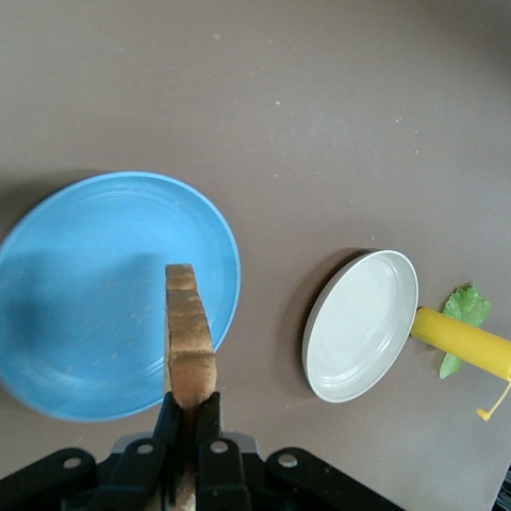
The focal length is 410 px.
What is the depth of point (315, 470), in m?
0.10
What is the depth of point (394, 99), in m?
0.44
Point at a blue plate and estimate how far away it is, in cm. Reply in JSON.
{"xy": [72, 298], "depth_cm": 30.3}
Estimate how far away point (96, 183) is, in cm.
28.2
